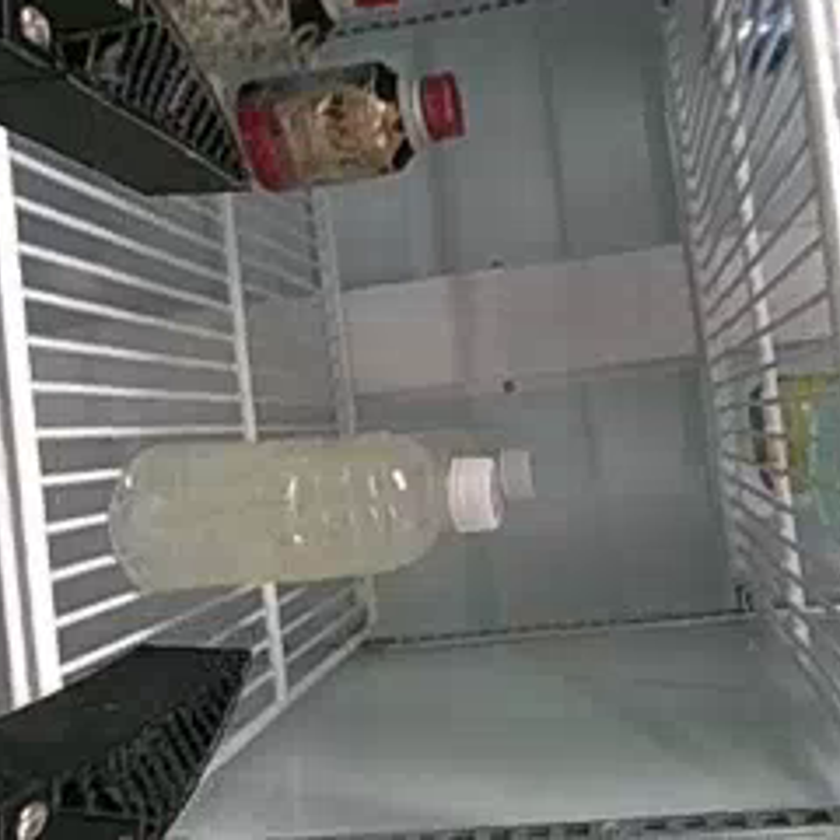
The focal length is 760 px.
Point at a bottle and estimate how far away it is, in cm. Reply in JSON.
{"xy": [278, 512], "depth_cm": 29.9}
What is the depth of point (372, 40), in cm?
59.3
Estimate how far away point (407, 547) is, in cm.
30.4
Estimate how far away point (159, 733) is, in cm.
13.8
